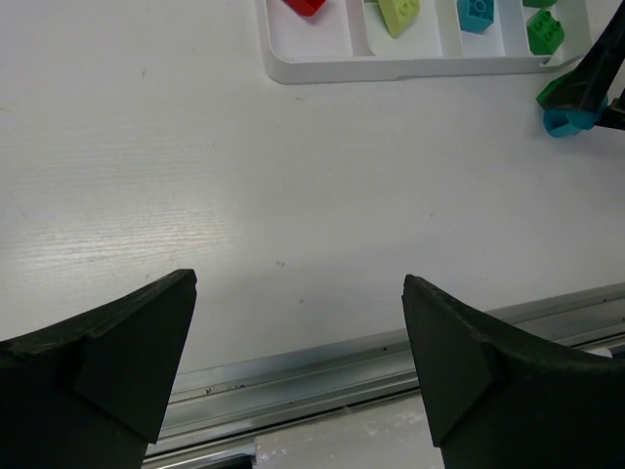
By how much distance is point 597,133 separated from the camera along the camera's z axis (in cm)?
45.1

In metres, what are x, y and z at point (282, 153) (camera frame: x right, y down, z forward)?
(-0.028, -0.080, 0.366)

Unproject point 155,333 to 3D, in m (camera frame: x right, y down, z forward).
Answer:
(-0.046, 0.028, 0.113)

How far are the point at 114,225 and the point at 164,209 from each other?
0.043m

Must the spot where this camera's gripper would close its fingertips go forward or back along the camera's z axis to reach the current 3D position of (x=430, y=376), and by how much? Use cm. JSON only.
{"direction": "back", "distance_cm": 3.5}

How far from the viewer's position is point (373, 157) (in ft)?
1.267

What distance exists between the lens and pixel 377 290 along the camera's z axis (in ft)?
1.247

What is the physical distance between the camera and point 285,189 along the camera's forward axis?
0.365m

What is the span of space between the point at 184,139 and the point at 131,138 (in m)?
0.045

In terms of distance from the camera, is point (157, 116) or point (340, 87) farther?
point (340, 87)

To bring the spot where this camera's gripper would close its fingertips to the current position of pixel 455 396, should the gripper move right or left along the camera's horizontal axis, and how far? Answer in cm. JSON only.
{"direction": "right", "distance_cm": 4.2}

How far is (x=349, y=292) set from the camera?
0.373 metres

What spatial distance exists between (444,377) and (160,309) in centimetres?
8.4

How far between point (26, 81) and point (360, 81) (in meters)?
0.299

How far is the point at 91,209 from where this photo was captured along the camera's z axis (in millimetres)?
327

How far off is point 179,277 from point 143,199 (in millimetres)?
231

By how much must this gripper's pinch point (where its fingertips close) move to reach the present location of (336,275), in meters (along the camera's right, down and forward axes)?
(0.029, 0.019, 0.222)

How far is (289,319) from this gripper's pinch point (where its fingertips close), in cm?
21.9

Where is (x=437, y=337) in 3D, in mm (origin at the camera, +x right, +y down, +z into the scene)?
(35, 28, 108)

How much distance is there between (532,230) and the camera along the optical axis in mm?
424

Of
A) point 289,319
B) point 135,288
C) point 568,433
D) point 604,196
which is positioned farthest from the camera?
point 604,196

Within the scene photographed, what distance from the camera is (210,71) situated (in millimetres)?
355

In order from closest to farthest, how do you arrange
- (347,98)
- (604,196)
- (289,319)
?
1. (289,319)
2. (347,98)
3. (604,196)

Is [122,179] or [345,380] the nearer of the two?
[122,179]

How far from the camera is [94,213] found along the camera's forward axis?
1.072 ft

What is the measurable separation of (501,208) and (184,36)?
14.38 inches

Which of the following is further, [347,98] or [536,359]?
[347,98]
